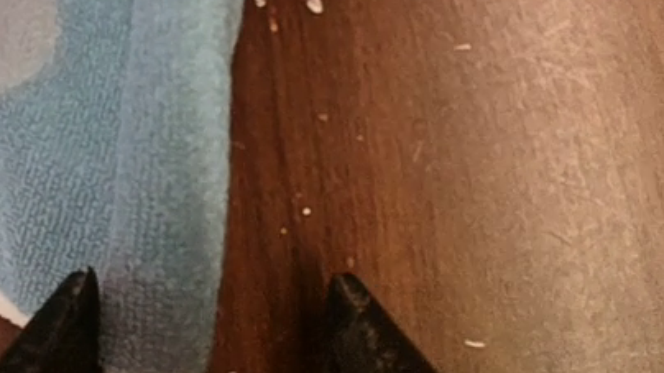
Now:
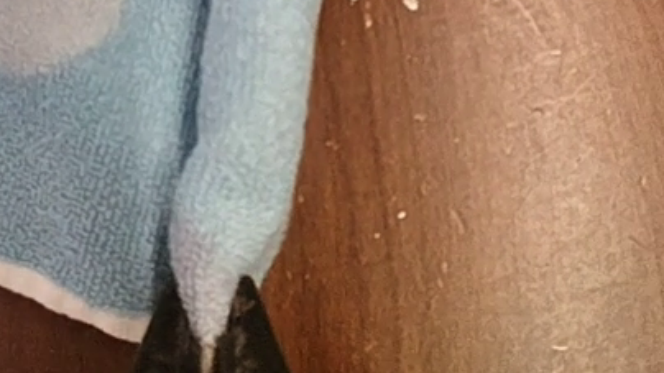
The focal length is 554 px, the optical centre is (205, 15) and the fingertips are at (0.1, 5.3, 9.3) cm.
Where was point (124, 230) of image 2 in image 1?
[48, 246]
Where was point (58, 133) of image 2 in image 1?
[1, 158]
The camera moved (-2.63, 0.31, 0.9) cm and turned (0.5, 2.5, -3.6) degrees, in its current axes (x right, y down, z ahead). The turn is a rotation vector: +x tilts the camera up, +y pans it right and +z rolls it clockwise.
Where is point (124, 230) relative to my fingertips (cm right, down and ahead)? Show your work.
In image 1: (48, 246)
Lens distortion: too large to triangulate
Depth by eye ≈ 10.3 cm
Right of the camera ≈ -1.6 cm
Down from the camera ≈ 4.3 cm
Offset = (right, down, depth) - fingertips = (-1.6, 4.3, 10.3) - (0.1, 5.3, 9.3) = (-1.7, -1.0, 1.0) cm
Between the fingers? maybe
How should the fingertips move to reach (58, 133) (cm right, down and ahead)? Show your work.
In image 1: (1, 158)
Lens distortion: too large to triangulate
Depth by eye ≈ 11.4 cm
Right of the camera = (x - centre x) × depth / focal length = (58 - 205) × 11.4 / 554 = -3.0 cm
Down from the camera = (y - centre y) × depth / focal length = (133 - 15) × 11.4 / 554 = 2.4 cm
Offset = (right, down, depth) - fingertips = (-3.0, 2.4, 11.4) - (0.1, 5.3, 9.3) = (-3.1, -2.9, 2.1) cm
Between the fingers? no
